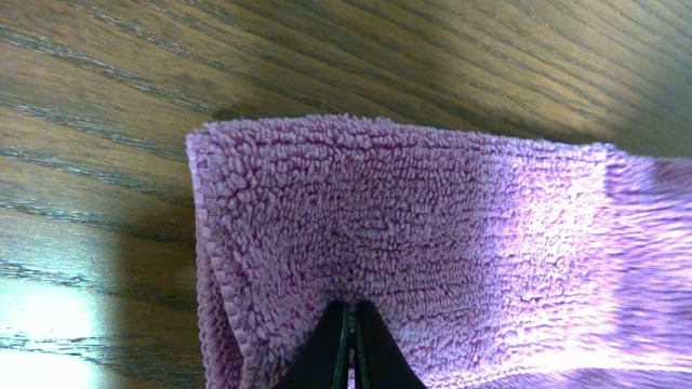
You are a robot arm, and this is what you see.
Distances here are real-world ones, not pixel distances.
Query: What is the distance between pixel [15, 174] and pixel [566, 268], measured point to point? A rough figure will do.
Result: 16 cm.
Query: Which has the larger distance to the camera, pixel [488, 70] or pixel [248, 293]?
Result: Pixel [488, 70].
Query: How do pixel [566, 268] and pixel [15, 174] compare, which is closer to the camera?
Result: Pixel [15, 174].
